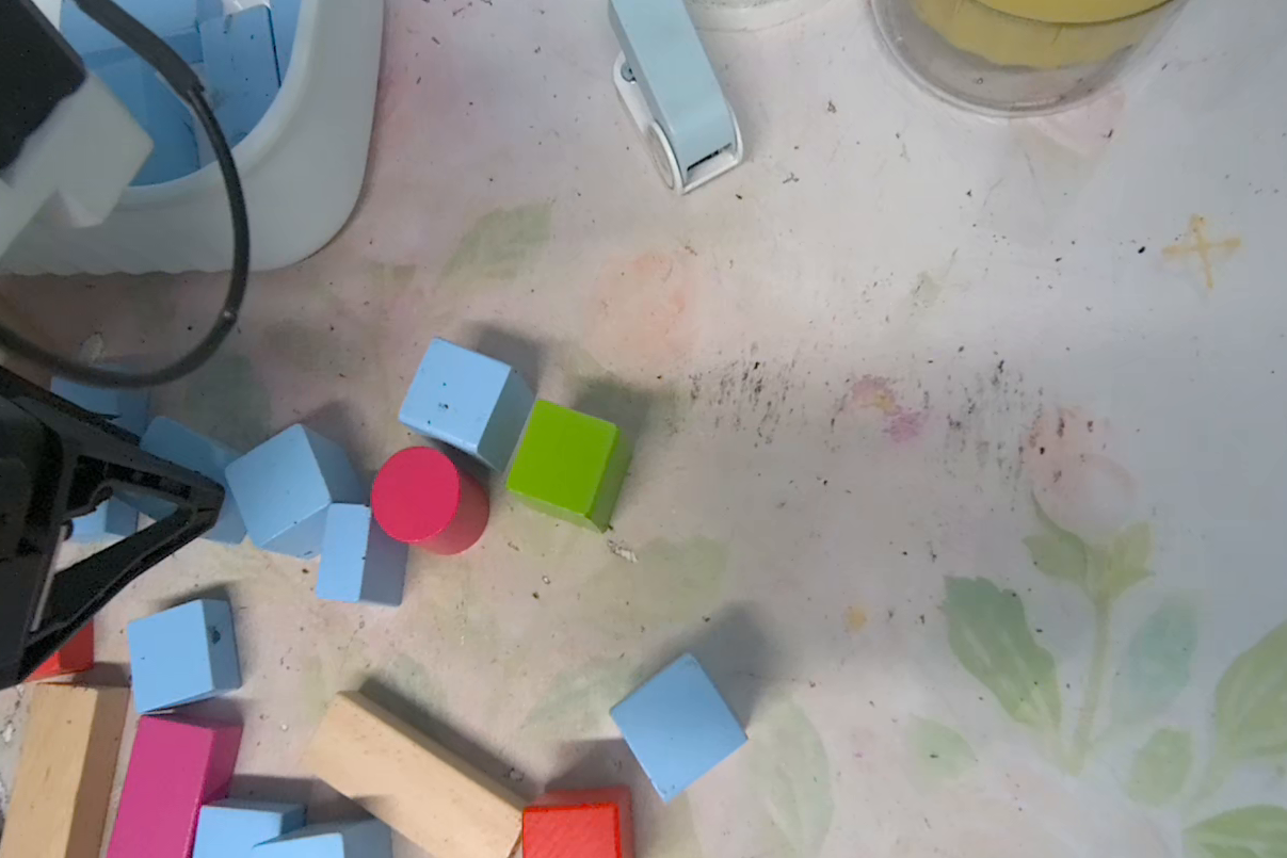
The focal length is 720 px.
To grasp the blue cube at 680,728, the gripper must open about 3 cm.
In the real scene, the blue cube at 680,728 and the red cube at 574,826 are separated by 4 cm, point to point.
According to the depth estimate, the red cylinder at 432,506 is 23 cm from the camera.
